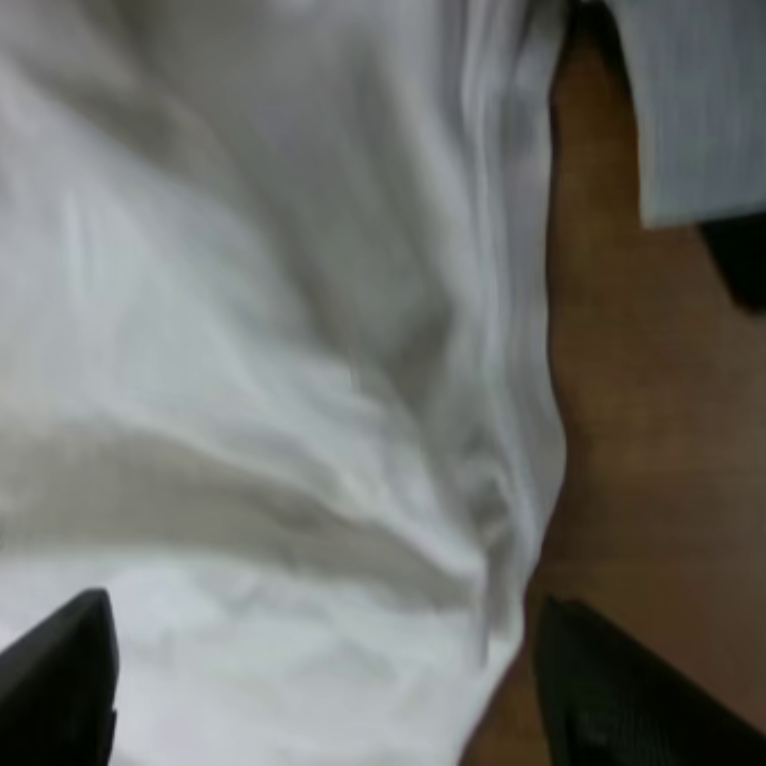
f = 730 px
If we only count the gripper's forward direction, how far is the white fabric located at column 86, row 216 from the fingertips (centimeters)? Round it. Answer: 9 centimeters
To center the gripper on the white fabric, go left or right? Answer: Left
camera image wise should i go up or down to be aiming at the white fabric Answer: Up
